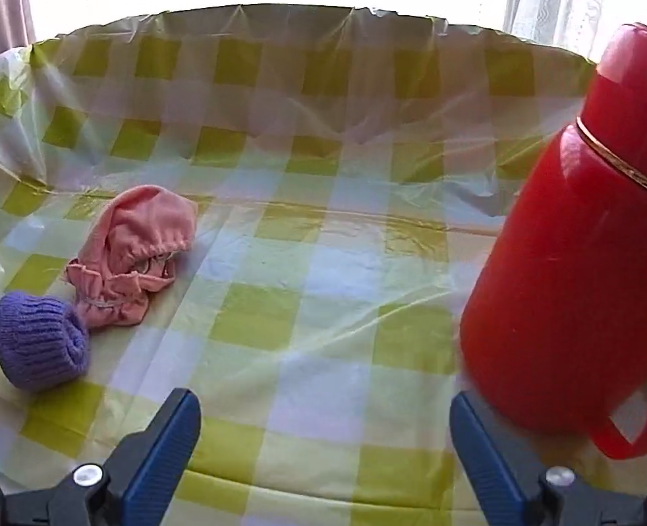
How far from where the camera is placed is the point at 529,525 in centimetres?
6.1

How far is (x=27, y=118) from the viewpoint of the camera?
407mm

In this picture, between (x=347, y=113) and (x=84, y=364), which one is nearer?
(x=84, y=364)

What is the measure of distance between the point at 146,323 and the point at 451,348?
8.58 inches

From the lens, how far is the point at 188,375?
24.4cm

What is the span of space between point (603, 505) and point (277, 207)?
1.156 feet

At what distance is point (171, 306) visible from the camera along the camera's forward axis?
0.286 metres

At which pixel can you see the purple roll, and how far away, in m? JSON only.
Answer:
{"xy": [39, 343], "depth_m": 0.203}

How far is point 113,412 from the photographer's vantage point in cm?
21.9

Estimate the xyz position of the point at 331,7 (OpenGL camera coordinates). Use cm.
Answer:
(0.8, 29.6, -40.3)

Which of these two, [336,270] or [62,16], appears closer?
[336,270]

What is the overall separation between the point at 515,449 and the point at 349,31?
1.464ft

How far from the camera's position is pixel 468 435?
3.78 inches

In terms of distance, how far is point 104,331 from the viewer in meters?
0.267

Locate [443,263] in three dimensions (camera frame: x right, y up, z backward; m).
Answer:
(0.099, 0.000, -0.326)

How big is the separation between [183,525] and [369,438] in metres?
0.117

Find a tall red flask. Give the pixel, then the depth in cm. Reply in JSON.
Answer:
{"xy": [603, 274], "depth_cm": 14.7}

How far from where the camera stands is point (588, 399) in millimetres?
174

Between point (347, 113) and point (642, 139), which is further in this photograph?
point (347, 113)
